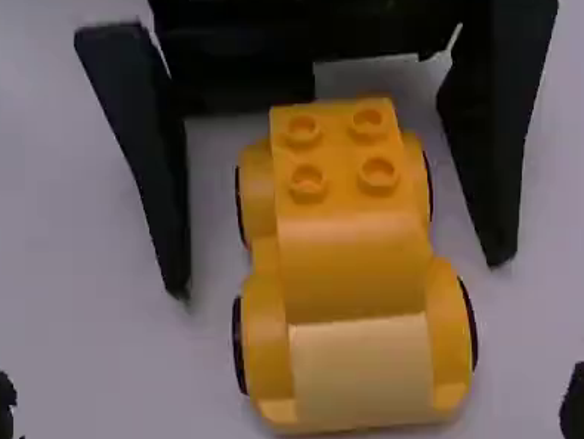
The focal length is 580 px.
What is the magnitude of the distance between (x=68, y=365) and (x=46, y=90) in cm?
12.6

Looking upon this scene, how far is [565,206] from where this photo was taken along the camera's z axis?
0.626 feet

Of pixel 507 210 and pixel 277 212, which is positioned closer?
pixel 277 212

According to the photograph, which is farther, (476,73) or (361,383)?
(476,73)

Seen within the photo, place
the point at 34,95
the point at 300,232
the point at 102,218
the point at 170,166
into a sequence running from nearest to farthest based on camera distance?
the point at 300,232 < the point at 170,166 < the point at 102,218 < the point at 34,95

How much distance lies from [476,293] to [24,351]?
135 mm

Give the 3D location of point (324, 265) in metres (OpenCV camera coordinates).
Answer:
(0.007, 0.010, 0.126)

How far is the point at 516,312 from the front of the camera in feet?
0.558

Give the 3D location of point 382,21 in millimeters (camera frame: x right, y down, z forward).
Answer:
(28, -62, 179)

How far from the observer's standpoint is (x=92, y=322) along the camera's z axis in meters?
0.176

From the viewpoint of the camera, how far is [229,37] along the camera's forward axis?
0.189m

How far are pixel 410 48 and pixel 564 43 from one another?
0.293 ft

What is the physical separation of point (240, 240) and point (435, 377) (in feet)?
0.265

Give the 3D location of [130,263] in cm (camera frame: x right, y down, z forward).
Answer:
(-5.2, 1.4, 18.8)

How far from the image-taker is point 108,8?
0.273 metres

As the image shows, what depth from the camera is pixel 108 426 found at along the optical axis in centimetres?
15.8

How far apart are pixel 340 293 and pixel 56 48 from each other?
0.198 metres

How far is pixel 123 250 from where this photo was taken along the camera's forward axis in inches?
7.49

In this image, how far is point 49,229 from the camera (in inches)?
7.75

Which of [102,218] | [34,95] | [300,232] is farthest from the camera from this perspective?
[34,95]

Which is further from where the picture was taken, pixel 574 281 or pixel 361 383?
pixel 574 281

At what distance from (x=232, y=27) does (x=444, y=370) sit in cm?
12.3

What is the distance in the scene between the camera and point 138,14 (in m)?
0.269
